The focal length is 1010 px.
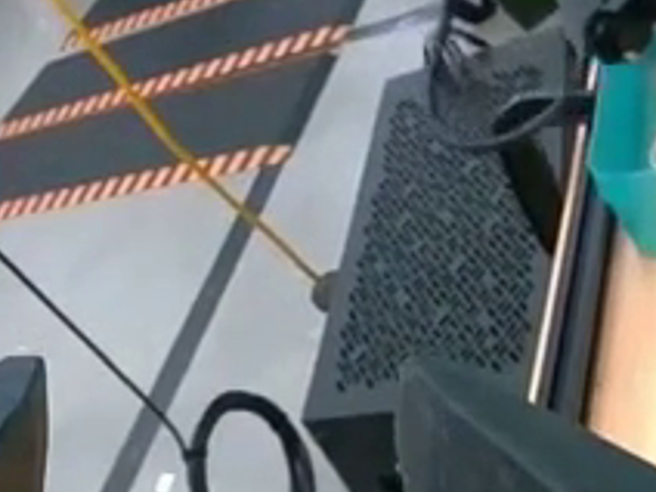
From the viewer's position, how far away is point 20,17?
444.7 centimetres

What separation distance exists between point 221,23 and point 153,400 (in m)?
1.655

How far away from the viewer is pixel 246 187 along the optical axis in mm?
2506

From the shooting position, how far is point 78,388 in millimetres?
2193

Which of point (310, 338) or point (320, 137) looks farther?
point (320, 137)

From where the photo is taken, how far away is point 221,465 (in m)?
1.782

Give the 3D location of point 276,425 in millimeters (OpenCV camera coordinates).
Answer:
(-87, 287, 1621)

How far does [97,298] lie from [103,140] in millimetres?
806

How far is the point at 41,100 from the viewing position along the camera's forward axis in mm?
3564

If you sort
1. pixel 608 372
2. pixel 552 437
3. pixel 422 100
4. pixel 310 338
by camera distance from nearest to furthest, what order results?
pixel 552 437
pixel 608 372
pixel 422 100
pixel 310 338

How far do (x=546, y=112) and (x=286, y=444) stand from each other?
3.565 ft

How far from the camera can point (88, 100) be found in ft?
11.031

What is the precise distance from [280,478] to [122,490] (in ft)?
1.209

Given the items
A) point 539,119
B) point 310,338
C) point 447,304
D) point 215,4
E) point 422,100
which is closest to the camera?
point 539,119

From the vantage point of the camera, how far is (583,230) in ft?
1.919

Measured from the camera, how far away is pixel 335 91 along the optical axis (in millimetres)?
2666

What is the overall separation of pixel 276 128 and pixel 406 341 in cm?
168.7

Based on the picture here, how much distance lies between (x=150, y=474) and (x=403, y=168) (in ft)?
3.117

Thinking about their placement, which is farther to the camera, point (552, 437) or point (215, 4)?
point (215, 4)

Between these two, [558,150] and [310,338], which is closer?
[558,150]

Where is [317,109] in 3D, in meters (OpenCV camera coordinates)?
(-0.038, -0.353, 2.638)

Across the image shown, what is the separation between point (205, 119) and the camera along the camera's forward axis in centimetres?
287.5

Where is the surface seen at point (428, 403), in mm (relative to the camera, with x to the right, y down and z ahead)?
(10, 16, 105)
